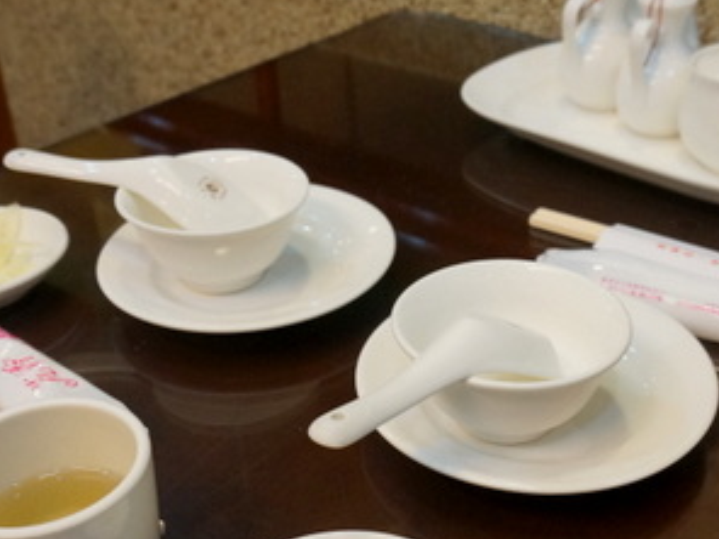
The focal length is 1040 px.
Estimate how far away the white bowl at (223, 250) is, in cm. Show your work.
Opposite edges: (113, 195), (308, 194)
Physical size ≈ 10.9 cm
Size in pixels = √((308 − 113)² + (195 − 194)²) = 195 px
Depth = focal length × physical size ÷ size in pixels = 1040 × 10.9 ÷ 195 = 58.1 cm
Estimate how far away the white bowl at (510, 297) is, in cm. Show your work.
Opposite edges: (389, 326), (631, 326)
Physical size ≈ 10.9 cm
Size in pixels = 631 − 389 = 242 px
Depth = focal length × physical size ÷ size in pixels = 1040 × 10.9 ÷ 242 = 46.8 cm
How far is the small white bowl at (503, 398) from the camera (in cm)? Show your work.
Opposite edges: (388, 323), (631, 323)
Physical size ≈ 11.0 cm
Size in pixels = 631 − 388 = 243 px
Depth = focal length × physical size ÷ size in pixels = 1040 × 11.0 ÷ 243 = 47.1 cm
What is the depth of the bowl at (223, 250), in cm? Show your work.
Opposite edges: (113, 197), (307, 197)
Physical size ≈ 10.8 cm
Size in pixels = 307 − 113 = 194 px
Depth = focal length × physical size ÷ size in pixels = 1040 × 10.8 ÷ 194 = 57.9 cm
